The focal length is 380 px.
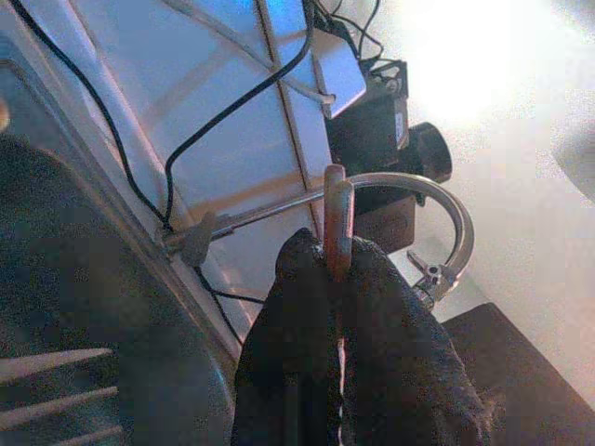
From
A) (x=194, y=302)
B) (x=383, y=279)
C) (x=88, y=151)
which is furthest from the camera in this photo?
(x=194, y=302)

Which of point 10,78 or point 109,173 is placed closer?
point 10,78

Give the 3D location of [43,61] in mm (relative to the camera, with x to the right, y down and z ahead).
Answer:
(-203, -128, 296)

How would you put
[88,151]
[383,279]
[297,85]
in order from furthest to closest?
1. [297,85]
2. [88,151]
3. [383,279]

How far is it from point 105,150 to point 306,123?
0.218m

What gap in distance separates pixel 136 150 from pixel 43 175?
0.122 metres

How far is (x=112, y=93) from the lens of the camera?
37.0cm

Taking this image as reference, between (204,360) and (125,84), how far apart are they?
1.181 feet

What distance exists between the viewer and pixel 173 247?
1.461 feet

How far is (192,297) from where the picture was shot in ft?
1.622

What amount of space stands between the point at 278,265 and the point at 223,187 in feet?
1.326

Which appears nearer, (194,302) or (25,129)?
(25,129)

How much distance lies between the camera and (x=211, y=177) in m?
0.462

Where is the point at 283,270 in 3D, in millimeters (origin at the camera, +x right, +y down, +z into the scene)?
(-3, 10, 80)

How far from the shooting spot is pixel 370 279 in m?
0.075

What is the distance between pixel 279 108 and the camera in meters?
0.424

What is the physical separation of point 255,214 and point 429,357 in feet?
1.321

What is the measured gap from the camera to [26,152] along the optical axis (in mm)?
269

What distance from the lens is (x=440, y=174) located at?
2.558 ft

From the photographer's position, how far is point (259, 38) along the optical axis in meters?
0.367

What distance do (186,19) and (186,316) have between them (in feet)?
1.118

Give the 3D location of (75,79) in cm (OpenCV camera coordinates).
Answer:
(-20.3, -13.1, 34.0)

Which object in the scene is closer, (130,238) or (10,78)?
(10,78)
